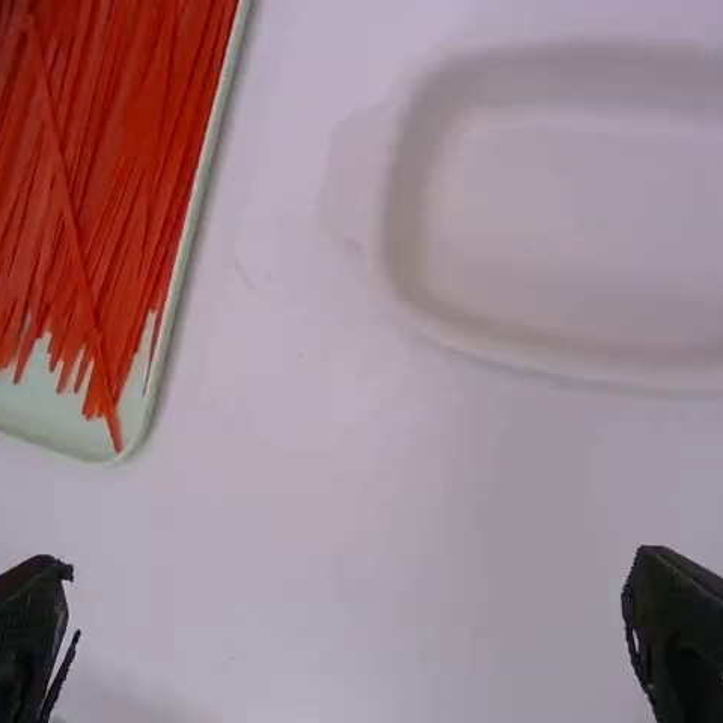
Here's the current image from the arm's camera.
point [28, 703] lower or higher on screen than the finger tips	Lower.
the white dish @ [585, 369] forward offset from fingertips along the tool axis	151 mm.
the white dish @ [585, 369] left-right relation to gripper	Right.
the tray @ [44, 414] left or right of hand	Left.
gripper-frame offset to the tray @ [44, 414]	185 mm left, then 109 mm down, then 239 mm forward.
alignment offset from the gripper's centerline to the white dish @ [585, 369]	99 mm right, then 35 mm down.
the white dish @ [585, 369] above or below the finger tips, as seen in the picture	Above.
